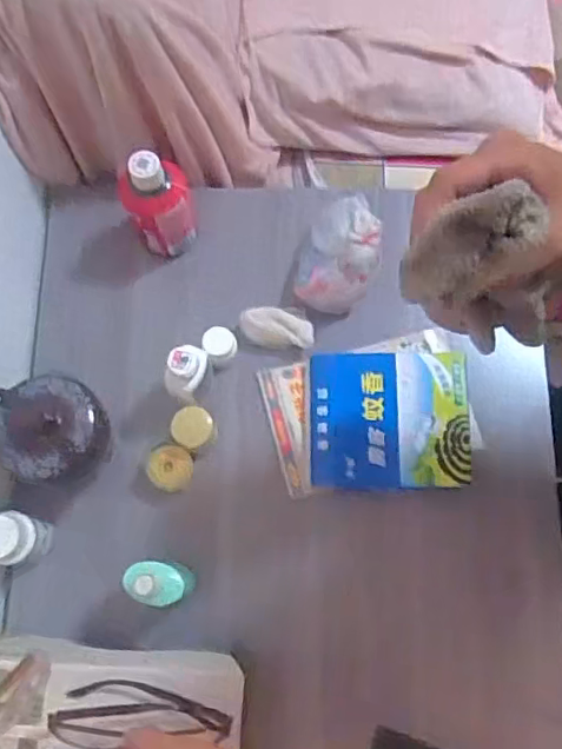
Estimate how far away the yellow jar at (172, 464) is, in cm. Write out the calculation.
Endpoints: (169, 442), (169, 492)
Actual size ≈ 4.9 cm
Size in pixels = 492 - 442 = 50 px
Focal length ≈ 680 px
Depth = focal length * actual size / size in pixels = 680 * 4.9 / 50 = 66.6 cm
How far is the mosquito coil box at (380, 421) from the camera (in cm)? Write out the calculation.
Endpoints: (308, 420), (470, 420)
Actual size ≈ 16.1 cm
Size in pixels = 470 - 308 = 162 px
Depth = focal length * actual size / size in pixels = 680 * 16.1 / 162 = 67.6 cm
